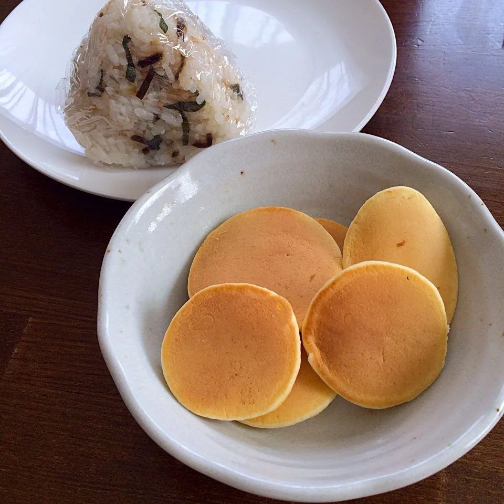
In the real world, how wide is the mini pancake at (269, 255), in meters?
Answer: Around 0.072 m
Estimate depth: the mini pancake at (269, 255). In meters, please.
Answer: Around 0.362 m
